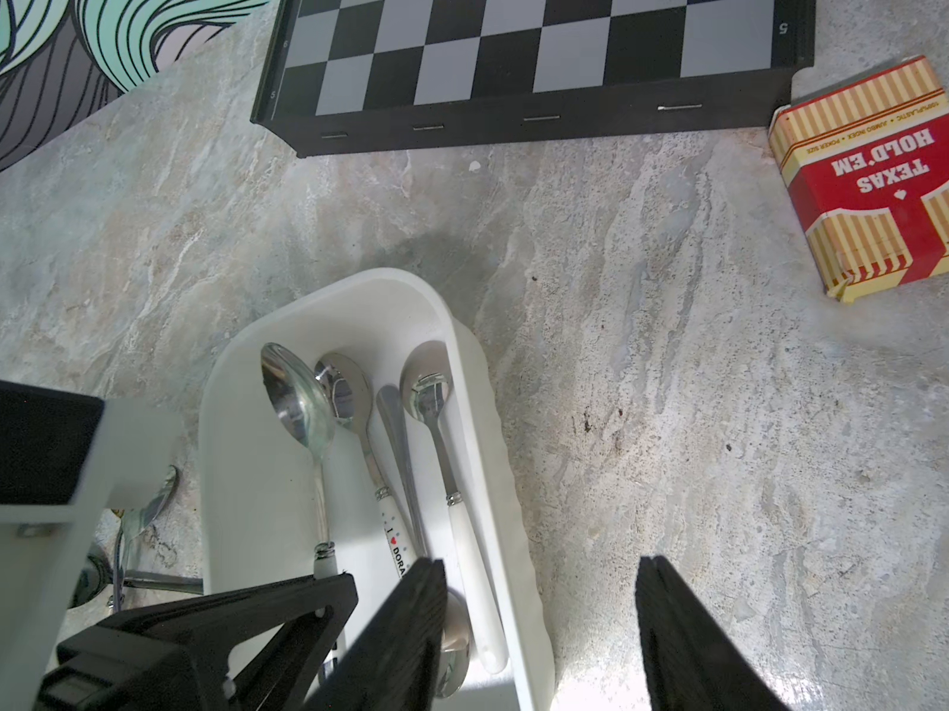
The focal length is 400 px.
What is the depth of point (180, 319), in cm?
32.9
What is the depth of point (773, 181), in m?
0.213
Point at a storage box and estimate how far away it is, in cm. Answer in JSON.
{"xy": [900, 211], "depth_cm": 18.0}
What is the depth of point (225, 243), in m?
0.327
